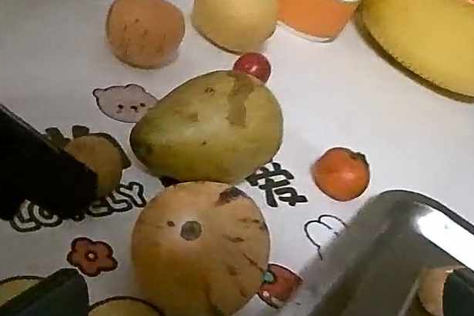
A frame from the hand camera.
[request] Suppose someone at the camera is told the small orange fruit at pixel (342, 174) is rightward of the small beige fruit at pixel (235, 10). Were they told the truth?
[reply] yes
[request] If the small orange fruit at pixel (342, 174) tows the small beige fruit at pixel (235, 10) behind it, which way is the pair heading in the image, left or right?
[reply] right
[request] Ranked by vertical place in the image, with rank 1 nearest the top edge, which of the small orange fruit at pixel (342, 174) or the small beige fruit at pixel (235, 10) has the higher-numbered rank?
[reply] the small orange fruit
